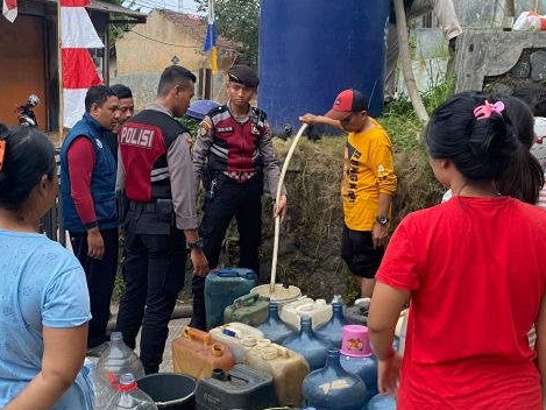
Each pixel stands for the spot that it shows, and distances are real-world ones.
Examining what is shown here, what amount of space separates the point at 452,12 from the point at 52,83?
1473cm

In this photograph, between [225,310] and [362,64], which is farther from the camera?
[362,64]

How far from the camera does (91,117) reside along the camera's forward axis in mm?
4059

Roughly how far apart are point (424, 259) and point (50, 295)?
97cm

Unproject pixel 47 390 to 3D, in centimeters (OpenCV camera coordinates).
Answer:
(-56, 46, 153)

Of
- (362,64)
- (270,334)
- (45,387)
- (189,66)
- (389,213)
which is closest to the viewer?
(45,387)

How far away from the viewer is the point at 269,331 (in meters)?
3.63

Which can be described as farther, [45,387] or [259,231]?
[259,231]

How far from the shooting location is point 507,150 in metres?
1.69

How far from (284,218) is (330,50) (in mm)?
1470

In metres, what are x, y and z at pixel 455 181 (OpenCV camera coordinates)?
(0.49, -0.07, 1.76)

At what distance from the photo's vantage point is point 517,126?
6.93ft

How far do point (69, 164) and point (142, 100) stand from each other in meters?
18.4

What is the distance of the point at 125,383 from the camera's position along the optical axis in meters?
2.69

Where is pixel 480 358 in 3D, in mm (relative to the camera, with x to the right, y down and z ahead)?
(558, 413, 1791)

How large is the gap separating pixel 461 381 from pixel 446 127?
692mm

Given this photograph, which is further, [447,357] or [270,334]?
[270,334]

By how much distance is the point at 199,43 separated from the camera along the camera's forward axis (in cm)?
2605

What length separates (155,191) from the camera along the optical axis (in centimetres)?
381

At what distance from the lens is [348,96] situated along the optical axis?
4137 mm

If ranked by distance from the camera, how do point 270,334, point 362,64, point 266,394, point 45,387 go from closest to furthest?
point 45,387 → point 266,394 → point 270,334 → point 362,64

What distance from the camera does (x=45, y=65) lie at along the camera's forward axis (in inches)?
694

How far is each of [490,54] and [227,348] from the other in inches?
126
